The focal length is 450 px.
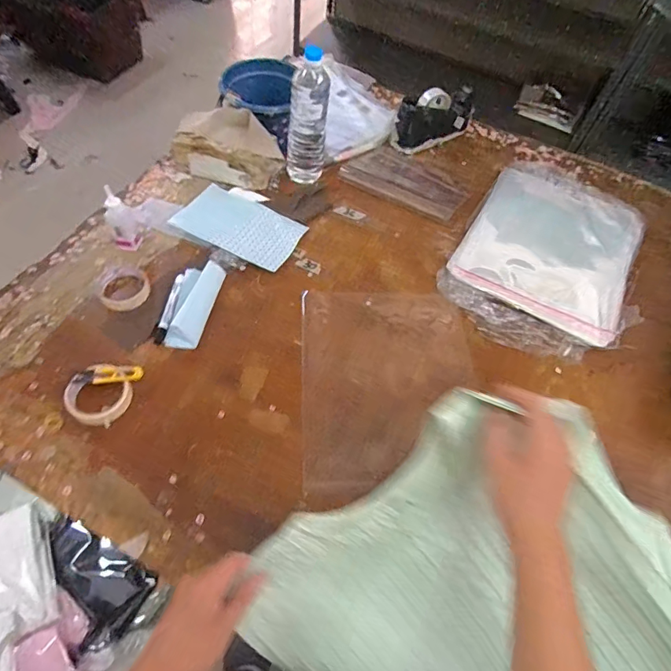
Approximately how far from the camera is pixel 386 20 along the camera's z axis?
7.739 feet

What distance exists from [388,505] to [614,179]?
3.428 ft

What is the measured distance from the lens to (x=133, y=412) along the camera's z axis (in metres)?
0.68

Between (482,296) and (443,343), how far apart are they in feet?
0.46

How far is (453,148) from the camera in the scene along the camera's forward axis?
1088 mm

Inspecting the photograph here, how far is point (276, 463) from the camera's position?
67.0 cm

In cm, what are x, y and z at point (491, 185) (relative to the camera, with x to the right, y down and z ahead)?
(35.3, -33.9, 101.8)

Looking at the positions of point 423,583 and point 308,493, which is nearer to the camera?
point 423,583

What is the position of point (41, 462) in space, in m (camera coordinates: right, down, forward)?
(-0.417, 0.180, 0.631)

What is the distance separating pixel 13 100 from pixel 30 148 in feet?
0.76

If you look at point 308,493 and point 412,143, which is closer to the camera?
point 308,493

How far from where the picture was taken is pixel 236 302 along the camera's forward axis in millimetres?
808

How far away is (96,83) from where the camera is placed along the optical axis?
87.76 inches

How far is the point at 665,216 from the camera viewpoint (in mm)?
1052

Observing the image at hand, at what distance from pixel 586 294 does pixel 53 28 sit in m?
2.65

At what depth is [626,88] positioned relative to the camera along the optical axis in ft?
6.13

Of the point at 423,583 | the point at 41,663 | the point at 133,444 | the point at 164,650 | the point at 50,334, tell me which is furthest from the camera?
the point at 41,663

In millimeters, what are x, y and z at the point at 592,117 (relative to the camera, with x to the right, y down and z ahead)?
(1116, -948, 1961)

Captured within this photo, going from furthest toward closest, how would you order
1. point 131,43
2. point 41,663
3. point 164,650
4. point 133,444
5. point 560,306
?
point 131,43 > point 41,663 > point 560,306 > point 133,444 > point 164,650

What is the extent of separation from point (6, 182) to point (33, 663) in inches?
70.95

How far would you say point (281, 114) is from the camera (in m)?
0.93

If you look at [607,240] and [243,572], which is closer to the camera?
[243,572]

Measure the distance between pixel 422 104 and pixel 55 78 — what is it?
6.621 feet
